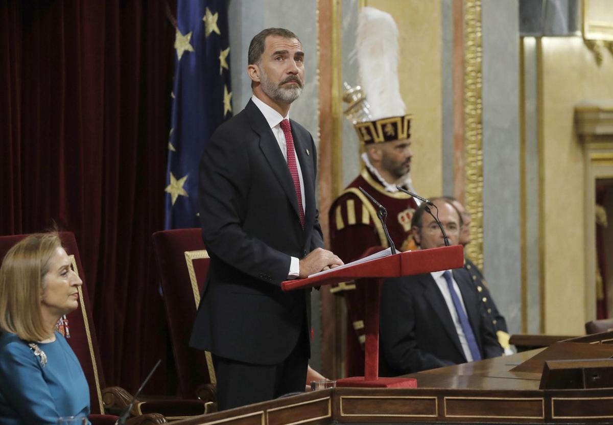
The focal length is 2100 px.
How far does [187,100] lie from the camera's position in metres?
8.95

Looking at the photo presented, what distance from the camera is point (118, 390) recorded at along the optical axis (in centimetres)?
703

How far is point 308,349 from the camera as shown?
20.1 feet

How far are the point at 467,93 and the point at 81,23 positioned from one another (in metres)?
4.07

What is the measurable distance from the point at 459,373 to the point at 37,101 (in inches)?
94.3

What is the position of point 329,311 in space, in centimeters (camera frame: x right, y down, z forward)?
(12, 50, 1066)

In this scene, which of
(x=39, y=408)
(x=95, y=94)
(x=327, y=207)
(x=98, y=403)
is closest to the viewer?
(x=39, y=408)

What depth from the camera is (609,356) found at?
620cm

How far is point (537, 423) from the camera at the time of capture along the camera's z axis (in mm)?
5062

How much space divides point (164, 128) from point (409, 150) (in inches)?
63.2

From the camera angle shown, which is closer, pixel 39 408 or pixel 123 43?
pixel 39 408

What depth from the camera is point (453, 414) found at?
5.07 m

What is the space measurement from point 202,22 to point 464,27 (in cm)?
310

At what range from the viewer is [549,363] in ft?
17.2

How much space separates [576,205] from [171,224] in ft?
18.8

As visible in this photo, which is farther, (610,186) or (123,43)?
(610,186)

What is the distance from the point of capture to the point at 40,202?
8195 millimetres

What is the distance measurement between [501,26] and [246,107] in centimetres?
645

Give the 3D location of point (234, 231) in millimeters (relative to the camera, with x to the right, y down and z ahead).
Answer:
(-196, 51, 5742)

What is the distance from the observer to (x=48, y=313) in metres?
5.51

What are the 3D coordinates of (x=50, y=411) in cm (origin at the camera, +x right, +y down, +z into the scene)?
(-64, 50, 523)

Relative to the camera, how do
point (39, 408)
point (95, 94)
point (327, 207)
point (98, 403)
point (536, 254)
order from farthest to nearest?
point (536, 254) > point (327, 207) > point (95, 94) > point (98, 403) > point (39, 408)
